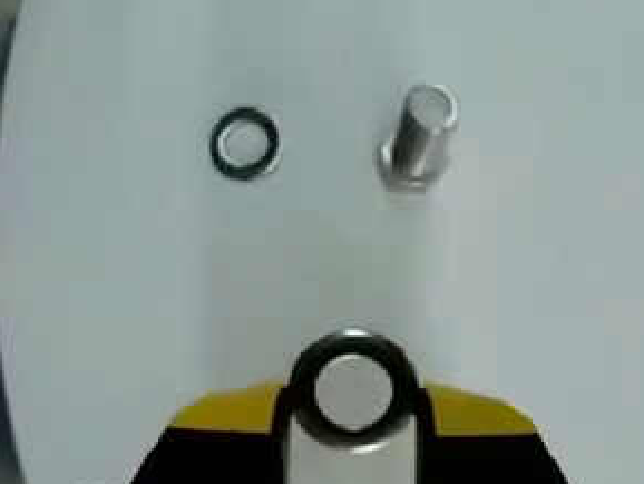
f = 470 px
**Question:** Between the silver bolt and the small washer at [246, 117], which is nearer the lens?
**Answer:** The silver bolt

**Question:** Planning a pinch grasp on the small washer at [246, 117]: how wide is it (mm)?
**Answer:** 33 mm

